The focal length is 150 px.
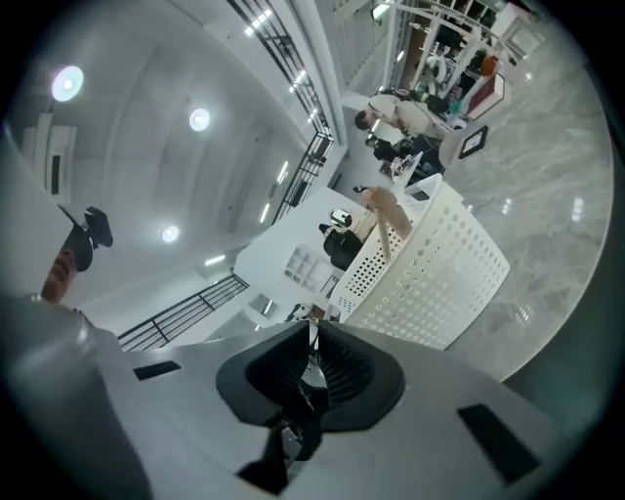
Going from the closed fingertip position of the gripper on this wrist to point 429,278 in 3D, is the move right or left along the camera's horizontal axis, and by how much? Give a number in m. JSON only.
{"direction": "right", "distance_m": 0.168}

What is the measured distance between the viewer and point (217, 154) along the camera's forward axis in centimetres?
394.2

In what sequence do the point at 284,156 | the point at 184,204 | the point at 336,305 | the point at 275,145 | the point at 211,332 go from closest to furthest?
the point at 336,305
the point at 211,332
the point at 184,204
the point at 275,145
the point at 284,156

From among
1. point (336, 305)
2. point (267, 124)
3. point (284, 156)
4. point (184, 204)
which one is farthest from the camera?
point (284, 156)

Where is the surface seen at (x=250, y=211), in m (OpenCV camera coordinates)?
(-3.140, -1.939, 7.014)

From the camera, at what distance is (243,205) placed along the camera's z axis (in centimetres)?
643.9

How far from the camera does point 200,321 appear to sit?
3.08 metres

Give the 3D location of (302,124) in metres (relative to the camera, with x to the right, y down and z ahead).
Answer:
(-0.487, -5.747, 5.589)

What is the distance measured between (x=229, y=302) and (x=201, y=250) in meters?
2.97

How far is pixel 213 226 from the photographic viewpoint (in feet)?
17.70

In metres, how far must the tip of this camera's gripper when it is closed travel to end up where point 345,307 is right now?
0.35

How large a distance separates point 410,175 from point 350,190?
168.23 inches

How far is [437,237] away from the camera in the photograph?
0.16 metres

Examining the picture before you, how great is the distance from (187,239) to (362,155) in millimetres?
7201

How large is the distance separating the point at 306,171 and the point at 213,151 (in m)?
3.32

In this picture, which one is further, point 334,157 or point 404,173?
point 334,157

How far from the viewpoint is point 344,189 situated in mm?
5314

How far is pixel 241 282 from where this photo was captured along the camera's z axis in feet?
15.87

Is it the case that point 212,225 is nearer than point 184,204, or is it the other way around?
point 184,204

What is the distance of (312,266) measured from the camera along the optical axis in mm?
3900

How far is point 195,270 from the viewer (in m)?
4.66

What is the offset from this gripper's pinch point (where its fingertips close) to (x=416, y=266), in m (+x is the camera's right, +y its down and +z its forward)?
(0.144, -0.032, 0.066)

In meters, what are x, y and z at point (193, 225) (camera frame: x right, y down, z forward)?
(-4.323, -0.902, 4.504)

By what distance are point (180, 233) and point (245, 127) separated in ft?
14.52

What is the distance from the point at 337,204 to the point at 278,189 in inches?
215.14

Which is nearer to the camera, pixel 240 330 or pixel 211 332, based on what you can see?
pixel 211 332

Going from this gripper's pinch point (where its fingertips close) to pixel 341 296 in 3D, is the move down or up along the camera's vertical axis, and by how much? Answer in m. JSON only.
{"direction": "down", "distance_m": 0.098}
